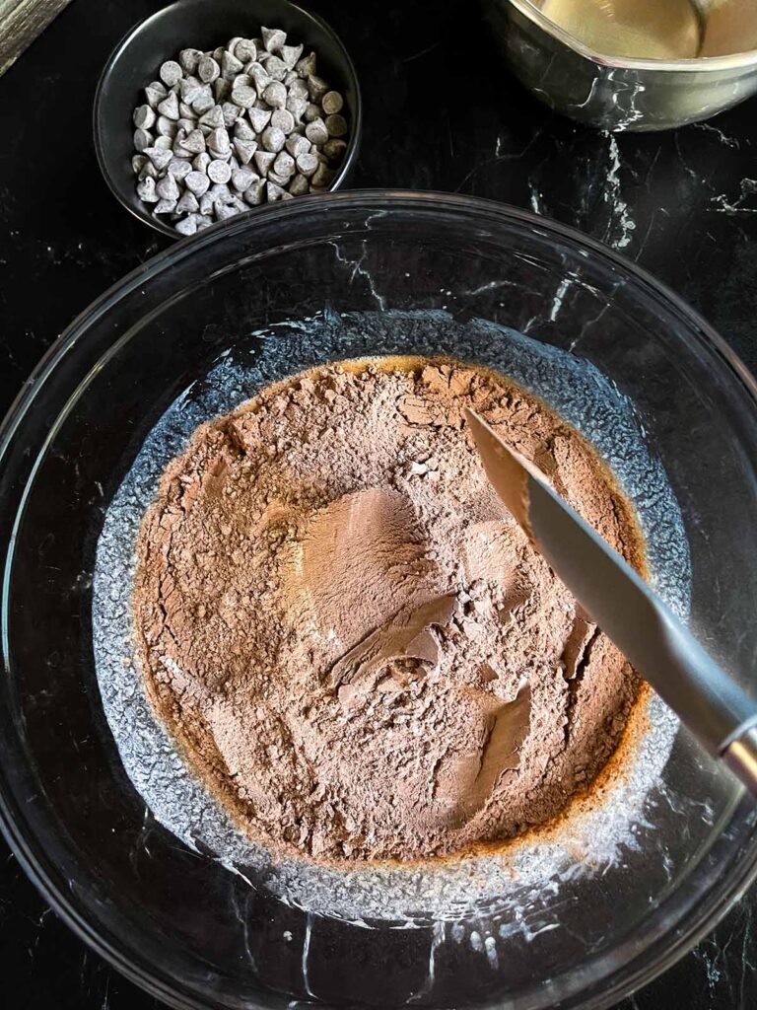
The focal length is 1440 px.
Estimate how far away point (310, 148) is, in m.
0.514
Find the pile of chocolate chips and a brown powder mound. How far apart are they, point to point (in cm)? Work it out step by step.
Pile of chocolate chips: pixel (236, 131), depth ≈ 51.0 cm
Brown powder mound: pixel (377, 615), depth ≈ 46.6 cm
Gap in the image plane ≈ 17.6 cm
Depth gap = 51.0 − 46.6 = 4.4 cm
Total distance = √(gap in the image plane² + depth gap²) = √(17.6² + 4.4²) = 18.1 cm
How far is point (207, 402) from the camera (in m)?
0.514
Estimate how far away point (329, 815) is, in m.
0.475
